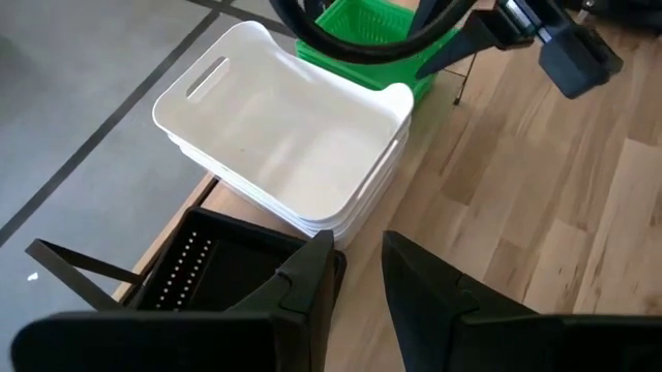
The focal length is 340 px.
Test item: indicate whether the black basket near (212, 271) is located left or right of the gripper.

From what I can see, left.

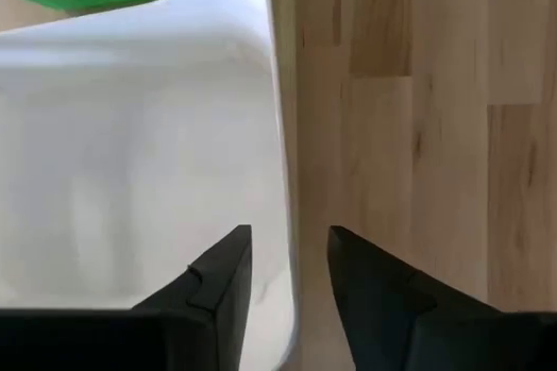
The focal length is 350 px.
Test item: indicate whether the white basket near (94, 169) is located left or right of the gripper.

From what I can see, left.

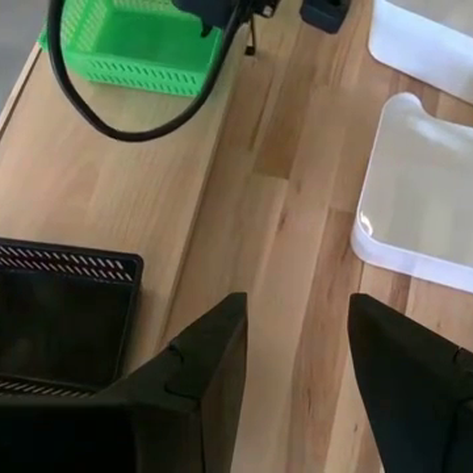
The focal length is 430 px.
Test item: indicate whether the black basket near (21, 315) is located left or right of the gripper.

From what I can see, left.

